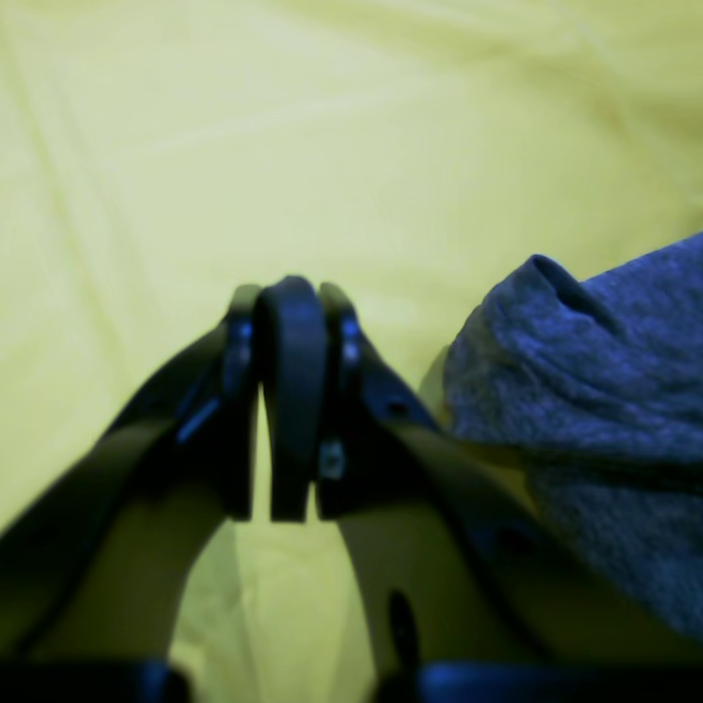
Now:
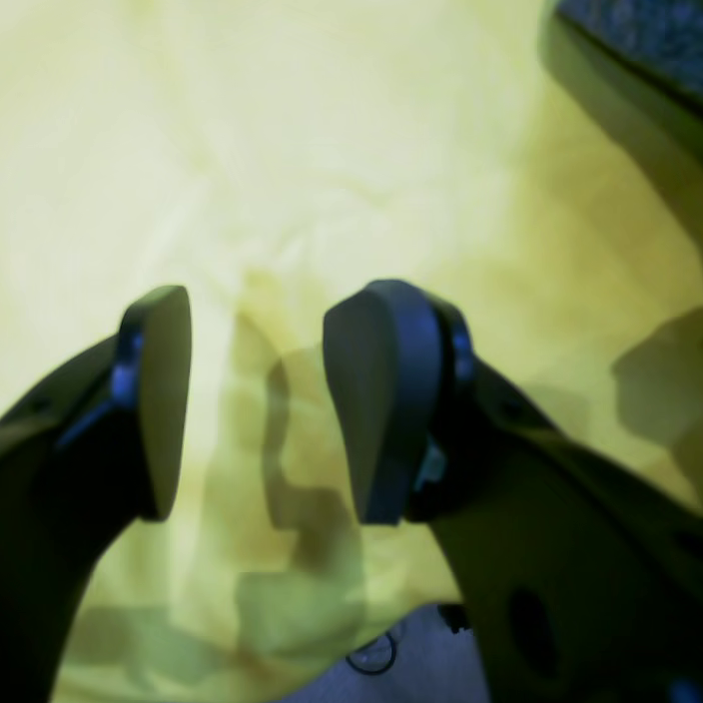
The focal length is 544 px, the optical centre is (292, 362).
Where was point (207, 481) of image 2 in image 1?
out of view
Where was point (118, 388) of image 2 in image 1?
on the gripper
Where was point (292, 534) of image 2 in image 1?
out of view
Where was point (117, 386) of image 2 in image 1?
on the gripper
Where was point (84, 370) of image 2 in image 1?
on the gripper
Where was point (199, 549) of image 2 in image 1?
out of view
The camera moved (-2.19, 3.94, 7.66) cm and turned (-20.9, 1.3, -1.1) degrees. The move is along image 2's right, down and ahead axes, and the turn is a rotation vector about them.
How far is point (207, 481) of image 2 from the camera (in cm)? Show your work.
In image 1: out of view, so can't triangulate
Estimated depth ≈ 14.7 cm
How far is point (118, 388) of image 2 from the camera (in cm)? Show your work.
In image 1: it moves with the camera, so can't triangulate
Estimated depth ≈ 8.2 cm
